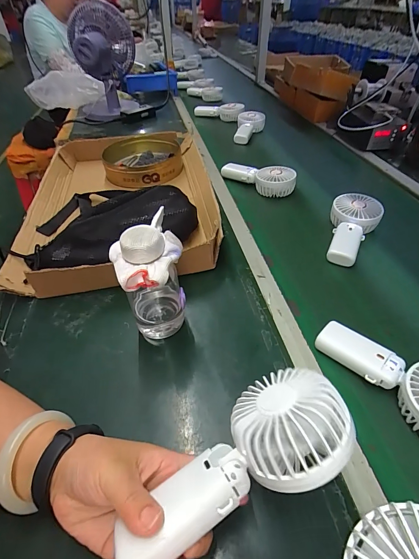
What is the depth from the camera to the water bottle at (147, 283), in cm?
35.5
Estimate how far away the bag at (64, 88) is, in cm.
110.4
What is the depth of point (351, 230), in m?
0.524
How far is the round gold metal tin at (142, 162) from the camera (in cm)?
72.8
